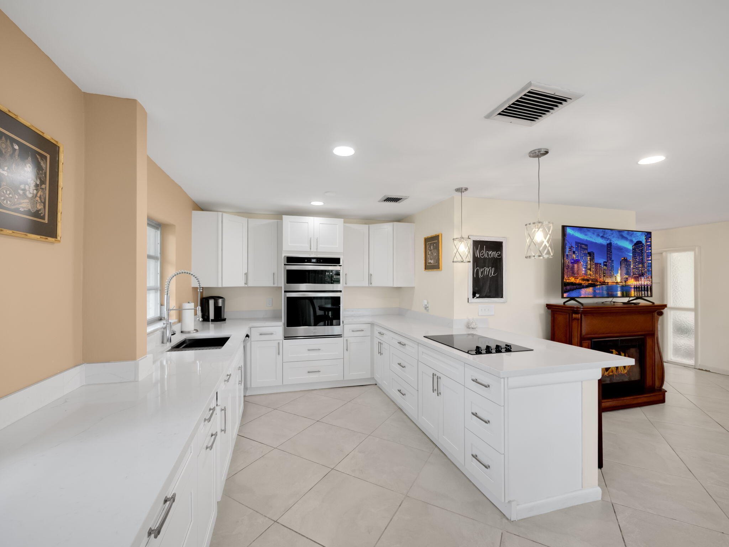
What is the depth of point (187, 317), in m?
3.127
